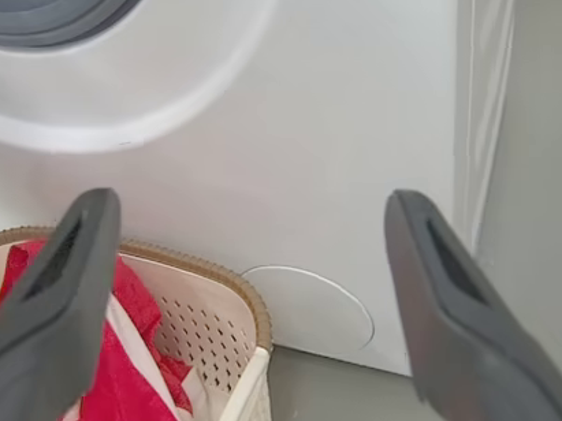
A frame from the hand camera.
### Along the viewing direction, how far away is the surface at 559,302?
[1] 33.5 cm [2] 61.5 cm
[2] 61.5 cm

### Is the surface at 239,182 further away from the camera than the surface at 546,301?
[1] Yes [2] No
[2] No

### How far off is the surface at 246,47 from whoever took this picture?
[1] 37.2 cm [2] 65.4 cm
[1] 37.2 cm

### Estimate depth: the surface at 188,302.
[1] 53.1 cm [2] 116.0 cm
[1] 53.1 cm

### How far from the camera would you say the surface at 239,324 is?
[1] 13.4 cm [2] 25.8 cm [3] 49.6 cm [4] 95.3 cm
[3] 49.6 cm

### In this picture, how far from the camera is the surface at 274,183?
[1] 96.2 cm [2] 20.2 cm [3] 44.1 cm
[3] 44.1 cm

